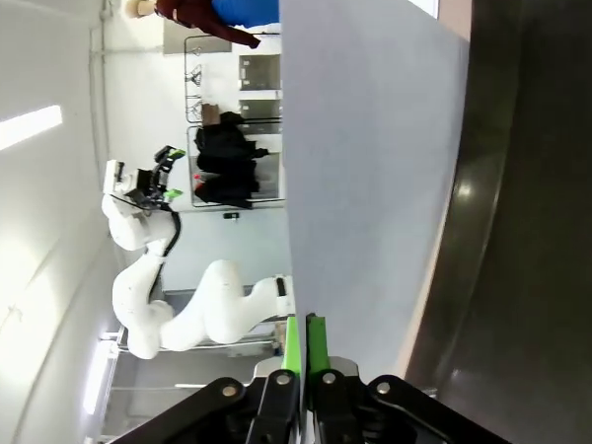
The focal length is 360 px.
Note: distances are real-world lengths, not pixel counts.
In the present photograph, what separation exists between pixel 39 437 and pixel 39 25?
3.35 meters

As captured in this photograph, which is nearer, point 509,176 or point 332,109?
point 332,109

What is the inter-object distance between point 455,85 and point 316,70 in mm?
92

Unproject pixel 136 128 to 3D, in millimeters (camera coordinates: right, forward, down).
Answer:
(-2000, 4068, -1174)

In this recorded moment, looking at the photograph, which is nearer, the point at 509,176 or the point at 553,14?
the point at 553,14

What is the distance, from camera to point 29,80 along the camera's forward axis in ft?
7.12

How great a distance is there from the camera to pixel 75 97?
3.10m

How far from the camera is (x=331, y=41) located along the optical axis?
0.11 meters

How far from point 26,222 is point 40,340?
950 mm

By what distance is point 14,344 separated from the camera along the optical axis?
184.8 centimetres

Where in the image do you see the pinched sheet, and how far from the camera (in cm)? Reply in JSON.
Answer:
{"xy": [367, 174], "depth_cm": 14.1}

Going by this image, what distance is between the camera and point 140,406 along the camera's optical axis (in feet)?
10.45

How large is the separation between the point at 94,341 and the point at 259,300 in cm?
326.0

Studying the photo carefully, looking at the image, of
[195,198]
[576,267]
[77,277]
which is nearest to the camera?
[576,267]

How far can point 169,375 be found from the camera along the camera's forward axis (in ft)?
12.18

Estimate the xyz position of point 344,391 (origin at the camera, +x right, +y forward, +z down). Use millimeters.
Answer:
(14, 92, 48)

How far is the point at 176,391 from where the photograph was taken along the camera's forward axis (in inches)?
138.14

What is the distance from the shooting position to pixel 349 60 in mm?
118
